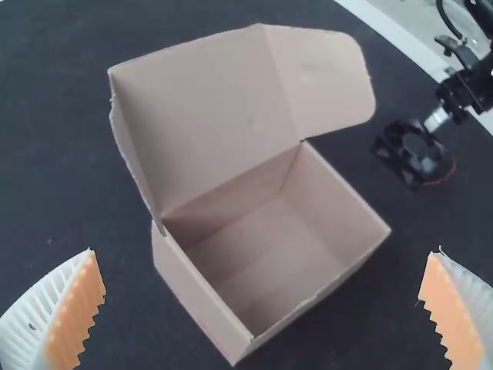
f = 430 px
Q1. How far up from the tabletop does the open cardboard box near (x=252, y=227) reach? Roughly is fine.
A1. 19 cm

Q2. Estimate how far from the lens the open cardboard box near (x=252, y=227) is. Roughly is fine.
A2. 46 cm

